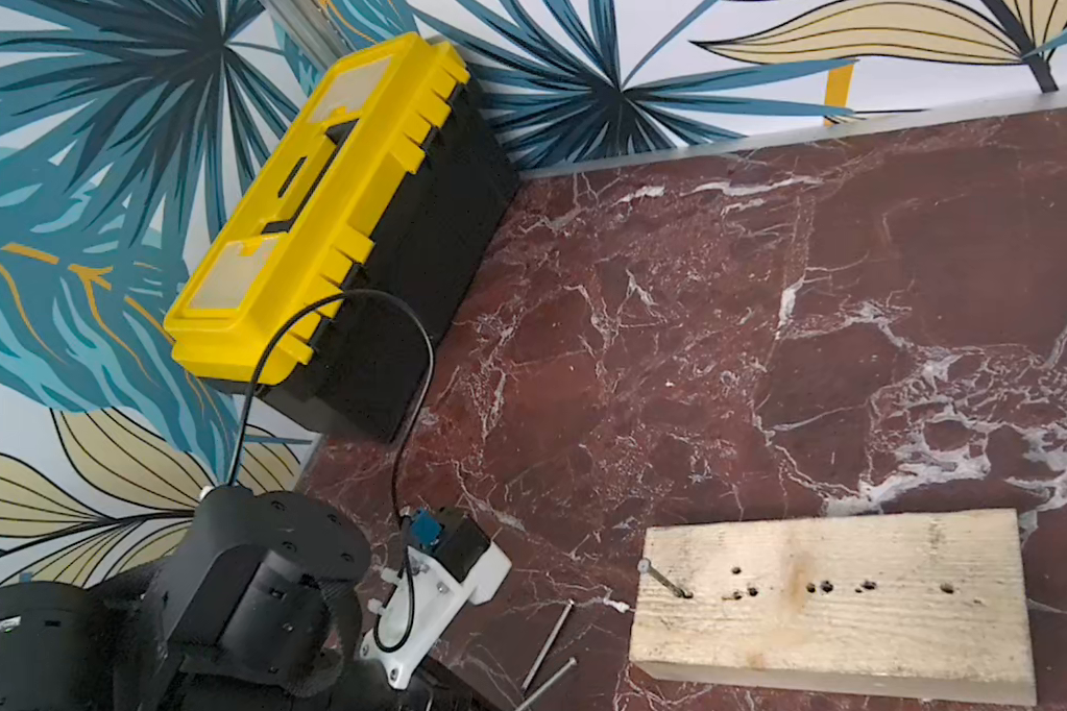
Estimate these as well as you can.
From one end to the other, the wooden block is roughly 200 mm.
